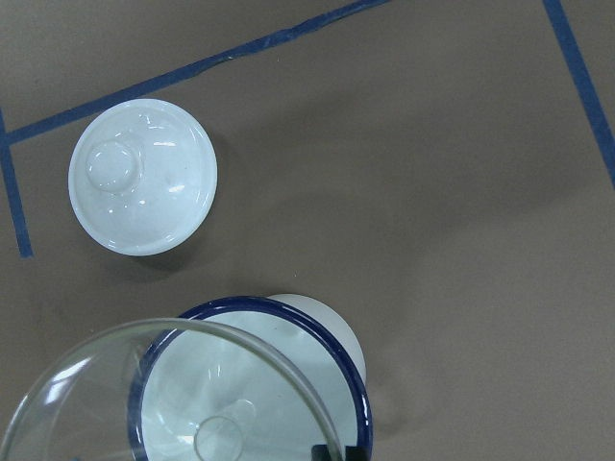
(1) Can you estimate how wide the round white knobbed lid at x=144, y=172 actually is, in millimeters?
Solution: 95 mm.
